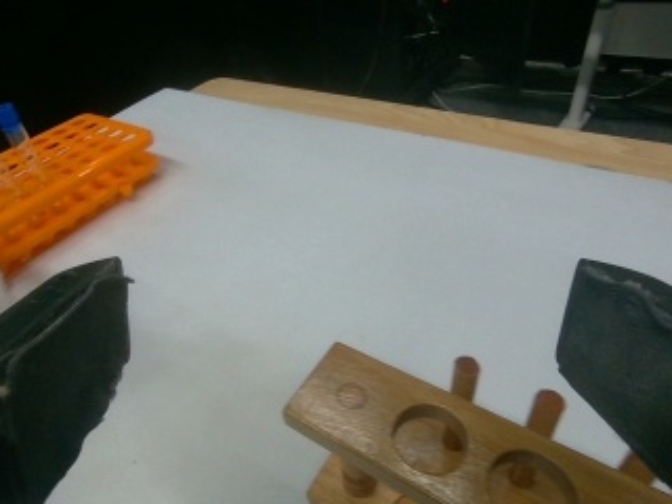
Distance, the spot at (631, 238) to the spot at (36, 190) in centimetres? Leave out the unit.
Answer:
45.1
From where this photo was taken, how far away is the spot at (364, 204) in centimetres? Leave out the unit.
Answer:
38.3
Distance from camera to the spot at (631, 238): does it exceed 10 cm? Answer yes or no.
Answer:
Yes
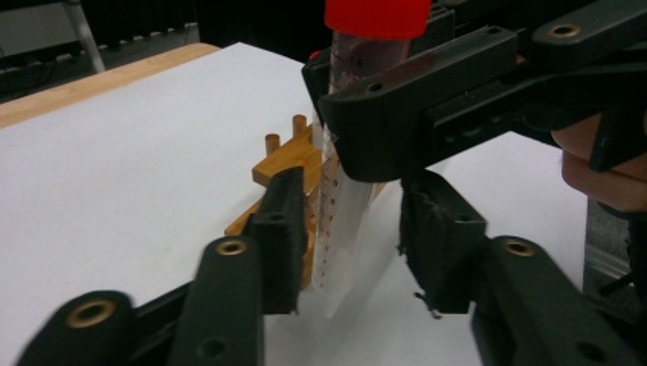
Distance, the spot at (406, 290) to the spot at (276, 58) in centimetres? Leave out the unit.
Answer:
39.6
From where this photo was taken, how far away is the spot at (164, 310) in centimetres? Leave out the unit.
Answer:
6.6
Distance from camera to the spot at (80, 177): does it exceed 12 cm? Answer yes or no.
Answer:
Yes
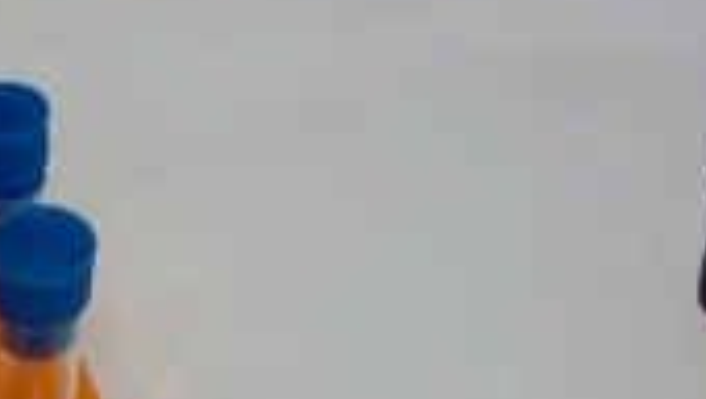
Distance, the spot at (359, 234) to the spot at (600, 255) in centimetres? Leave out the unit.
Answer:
8.7
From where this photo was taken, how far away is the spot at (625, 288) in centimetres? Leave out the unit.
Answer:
33.3
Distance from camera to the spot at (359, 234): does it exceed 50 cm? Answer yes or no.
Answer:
No
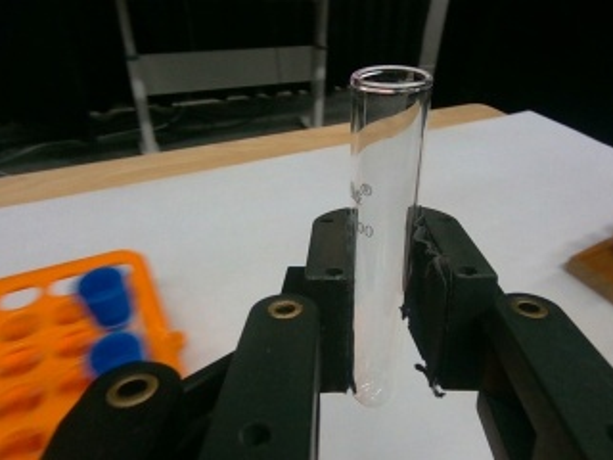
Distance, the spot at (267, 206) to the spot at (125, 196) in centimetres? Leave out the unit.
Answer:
13.0
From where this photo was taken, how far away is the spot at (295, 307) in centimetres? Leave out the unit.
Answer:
7.2
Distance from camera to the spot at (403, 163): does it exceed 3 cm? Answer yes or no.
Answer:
Yes
